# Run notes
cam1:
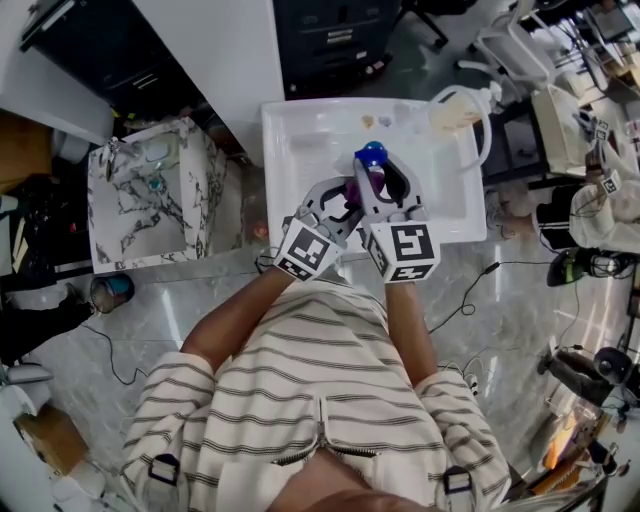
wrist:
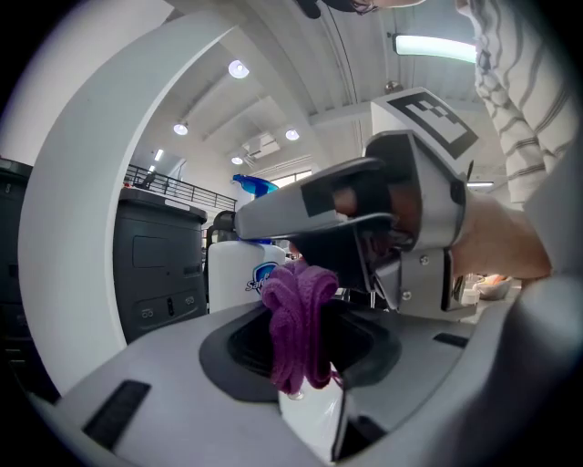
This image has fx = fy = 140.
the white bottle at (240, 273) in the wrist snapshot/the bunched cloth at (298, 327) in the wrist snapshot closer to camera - the bunched cloth
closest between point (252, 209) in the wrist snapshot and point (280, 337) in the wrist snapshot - point (280, 337) in the wrist snapshot
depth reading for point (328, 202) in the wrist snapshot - 3.4 in
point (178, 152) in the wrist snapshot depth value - 152.8 in
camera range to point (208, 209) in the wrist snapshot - 211.9 in
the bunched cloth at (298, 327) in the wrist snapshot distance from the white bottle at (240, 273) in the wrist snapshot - 2.7 in
